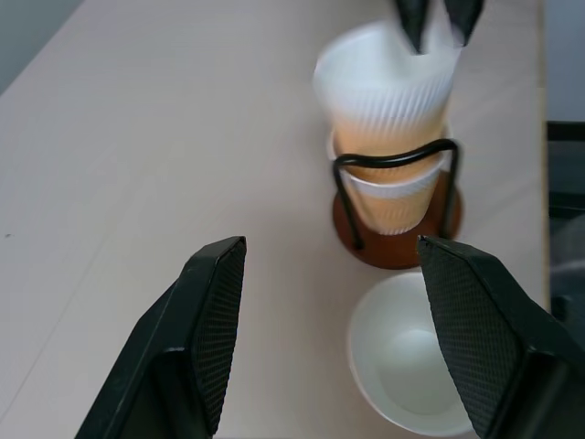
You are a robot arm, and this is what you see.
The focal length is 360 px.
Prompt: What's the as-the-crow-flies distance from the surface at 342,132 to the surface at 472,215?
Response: 5.5 inches

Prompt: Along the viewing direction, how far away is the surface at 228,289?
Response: 3.3 inches

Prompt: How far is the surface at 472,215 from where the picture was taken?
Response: 11.1 inches

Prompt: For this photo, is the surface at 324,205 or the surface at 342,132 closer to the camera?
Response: The surface at 342,132

